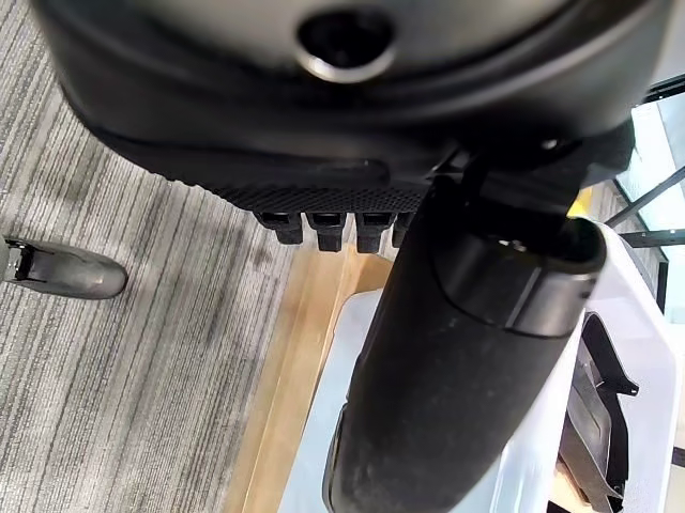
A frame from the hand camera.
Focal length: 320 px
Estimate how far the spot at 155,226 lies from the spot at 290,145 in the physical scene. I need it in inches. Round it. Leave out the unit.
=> 19
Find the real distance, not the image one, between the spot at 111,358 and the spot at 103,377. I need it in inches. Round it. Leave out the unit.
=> 1
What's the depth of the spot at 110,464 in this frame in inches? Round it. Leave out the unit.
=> 17
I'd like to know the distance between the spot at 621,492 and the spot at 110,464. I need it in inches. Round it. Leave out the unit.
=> 26
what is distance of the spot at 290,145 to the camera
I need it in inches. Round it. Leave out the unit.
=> 2
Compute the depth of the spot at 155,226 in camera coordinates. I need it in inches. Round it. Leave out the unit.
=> 18
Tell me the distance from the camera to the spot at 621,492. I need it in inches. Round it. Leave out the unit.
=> 15
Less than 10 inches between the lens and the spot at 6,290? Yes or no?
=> No.
